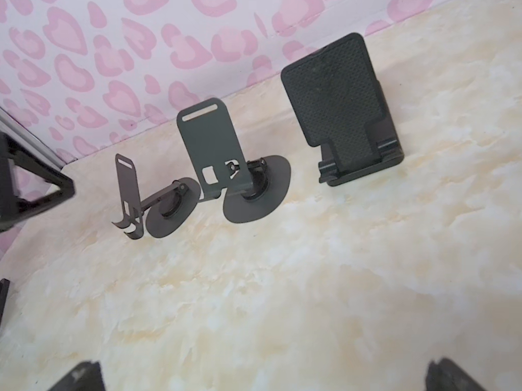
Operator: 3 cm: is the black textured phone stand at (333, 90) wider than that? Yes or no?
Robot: yes
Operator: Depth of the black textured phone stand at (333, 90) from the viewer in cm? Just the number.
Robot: 27.3
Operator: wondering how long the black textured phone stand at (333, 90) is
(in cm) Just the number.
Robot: 10.5
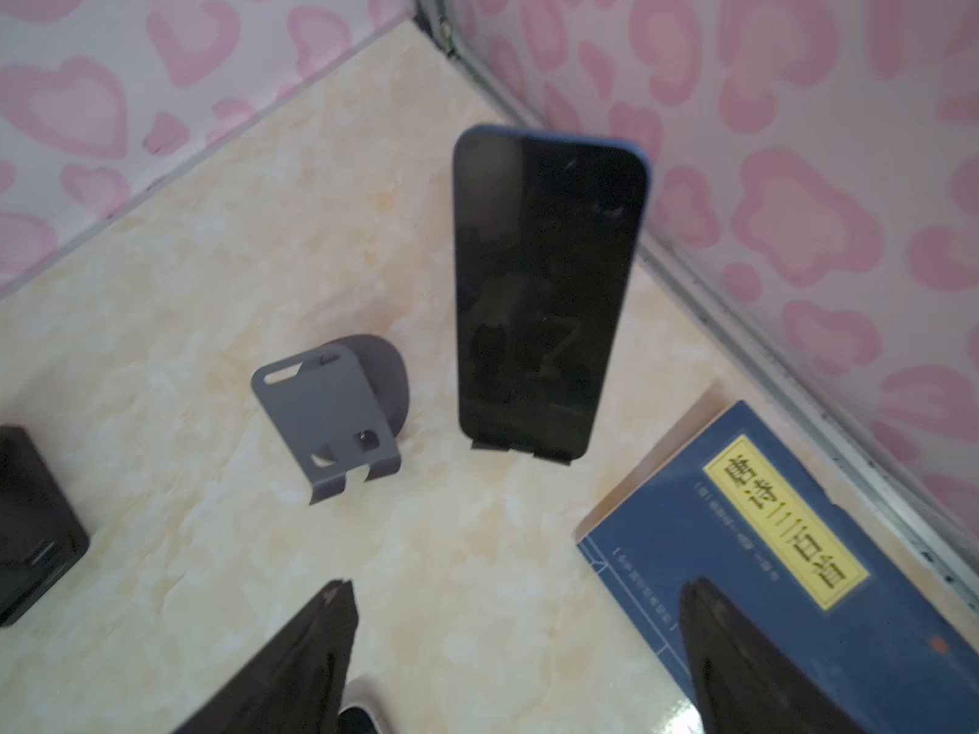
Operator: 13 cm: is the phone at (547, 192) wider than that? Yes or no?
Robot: no
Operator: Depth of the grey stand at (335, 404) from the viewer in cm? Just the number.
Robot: 23.8
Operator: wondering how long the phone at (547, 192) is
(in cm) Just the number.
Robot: 14.3
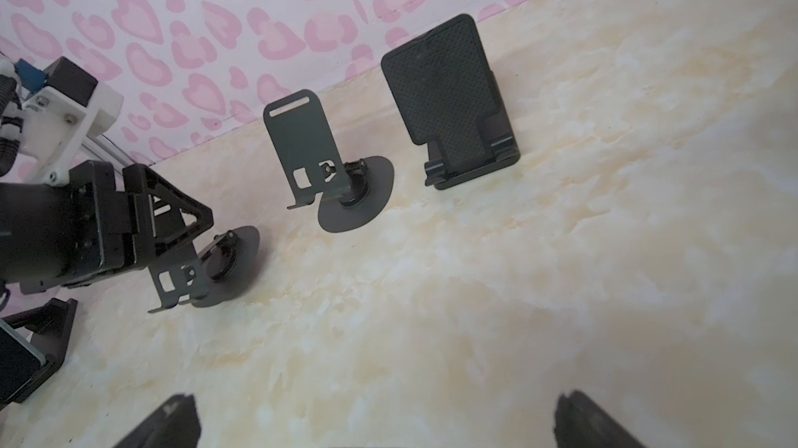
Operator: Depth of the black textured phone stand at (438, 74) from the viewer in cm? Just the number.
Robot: 26.5
